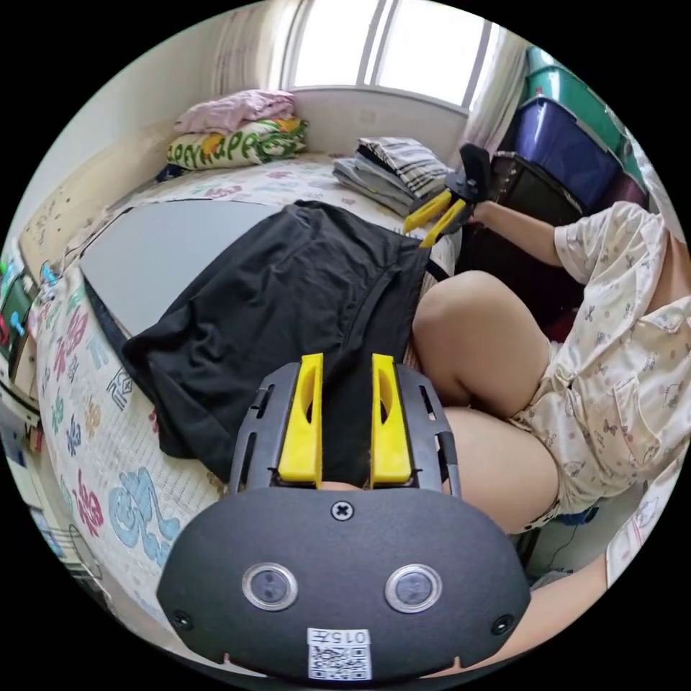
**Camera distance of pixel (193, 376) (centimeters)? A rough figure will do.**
Estimated at 25 cm.

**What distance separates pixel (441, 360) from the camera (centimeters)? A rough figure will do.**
It's about 28 cm away.

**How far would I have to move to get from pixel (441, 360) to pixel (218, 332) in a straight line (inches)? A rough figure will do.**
I'd say 14 in.

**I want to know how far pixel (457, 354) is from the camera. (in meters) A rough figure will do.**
Approximately 0.25 m.

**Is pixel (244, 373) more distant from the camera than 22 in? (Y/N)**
N.

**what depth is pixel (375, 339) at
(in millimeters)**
The depth is 317 mm.

